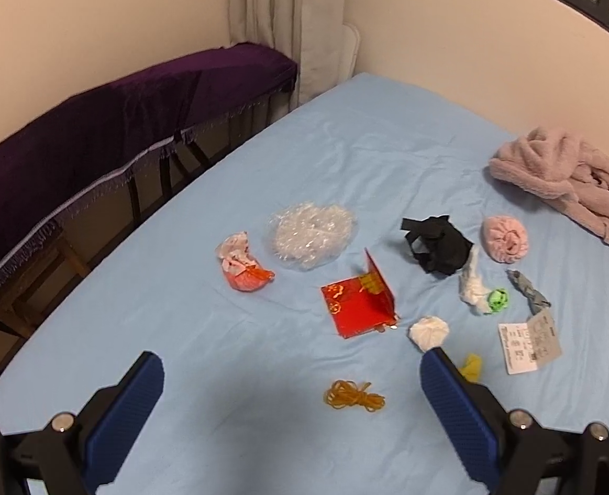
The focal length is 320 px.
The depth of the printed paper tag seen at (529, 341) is 42 centimetres.
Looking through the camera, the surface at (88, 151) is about 55 centimetres away.
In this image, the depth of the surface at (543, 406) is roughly 36 centimetres.
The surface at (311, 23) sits 80 centimetres from the camera.
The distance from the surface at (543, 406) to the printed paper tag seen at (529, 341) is 11 centimetres.
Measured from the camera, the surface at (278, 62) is 89 centimetres away.
